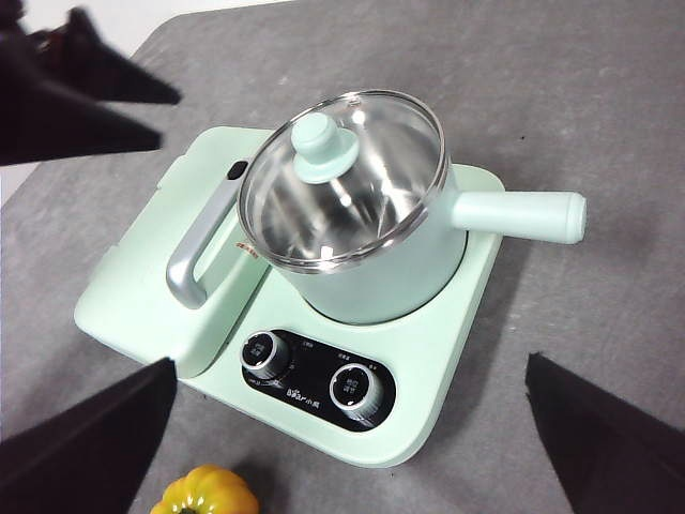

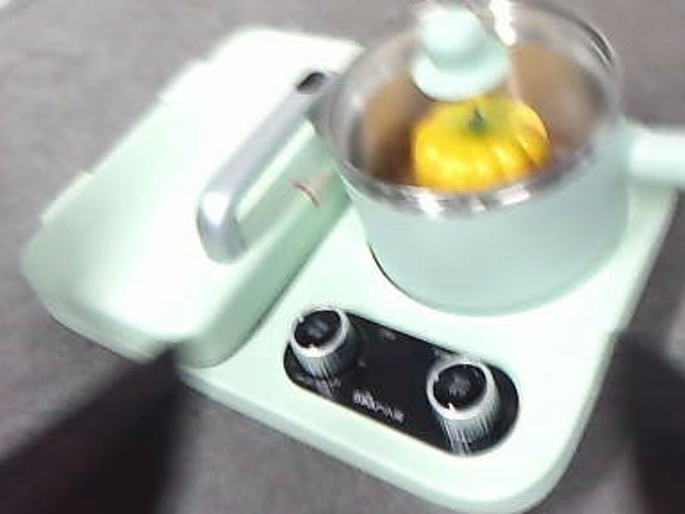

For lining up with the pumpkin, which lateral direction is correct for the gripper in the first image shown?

left

